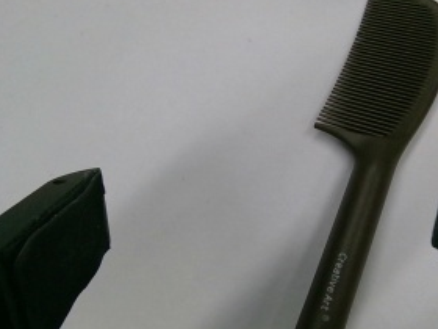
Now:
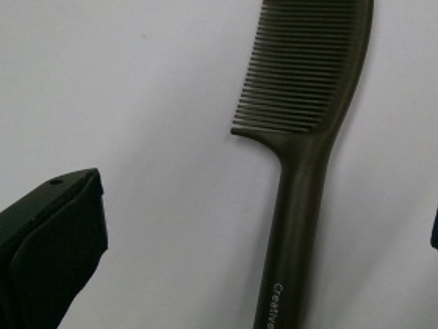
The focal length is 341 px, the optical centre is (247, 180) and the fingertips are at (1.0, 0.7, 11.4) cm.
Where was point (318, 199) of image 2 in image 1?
[384, 195]
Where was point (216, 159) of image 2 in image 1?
[295, 148]
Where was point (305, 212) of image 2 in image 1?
[371, 205]
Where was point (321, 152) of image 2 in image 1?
[393, 155]
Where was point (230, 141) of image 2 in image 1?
[311, 134]
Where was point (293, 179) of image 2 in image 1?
[363, 176]
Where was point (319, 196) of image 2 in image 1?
[385, 192]
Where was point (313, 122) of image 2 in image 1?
[390, 127]
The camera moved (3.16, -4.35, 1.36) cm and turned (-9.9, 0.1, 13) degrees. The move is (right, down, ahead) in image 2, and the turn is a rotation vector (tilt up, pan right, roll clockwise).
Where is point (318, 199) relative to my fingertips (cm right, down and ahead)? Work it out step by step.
In image 1: (384, 195)
Lens distortion: small
With the camera's turn undone = (384, 195) rotated by (9.9, -0.1, -13) degrees = (379, 105)
Parallax in y = 105 − 199 = -94 px
Pixels from centre = 105 − 180 = -75 px
Depth = (focal length × move down − pixels from centre × move ahead) / parallax = (341 × (-4.35) − (-75) × 1.36) / (-94) = (-1483.35 − (-102)) / (-94) = -1381.35 / (-94) = 14.7 cm
Right of the camera = (x − centre x) × depth / focal length = (318 − 247) × 14.7 / 341 = 3.1 cm
Down from the camera = (y − centre y) × depth / focal length = (199 − 180) × 14.7 / 341 = 0.8 cm
Offset = (right, down, depth) − fingertips = (3.1, 0.8, 14.7) − (1.0, 0.7, 11.4) = (2.1, 0.1, 3.3) cm
Between the fingers? no
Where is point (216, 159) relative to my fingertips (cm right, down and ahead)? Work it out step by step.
In image 1: (295, 148)
Lens distortion: small
With the camera's turn undone = (295, 148) rotated by (9.9, -0.1, -13) degrees = (281, 77)
Parallax in y = 77 − 159 = -82 px
Pixels from centre = 77 − 180 = -103 px
Depth = (focal length × move down − pixels from centre × move ahead) / parallax = (341 × (-4.35) − (-103) × 1.36) / (-82) = (-1483.35 − (-140.08)) / (-82) = -1343.27 / (-82) = 16.4 cm
Right of the camera = (x − centre x) × depth / focal length = (216 − 247) × 16.4 / 341 = -1.5 cm
Down from the camera = (y − centre y) × depth / focal length = (159 − 180) × 16.4 / 341 = -1.0 cm
Offset = (right, down, depth) − fingertips = (-1.5, -1.0, 16.4) − (1.0, 0.7, 11.4) = (-2.5, -1.7, 5.0) cm
Between the fingers? no
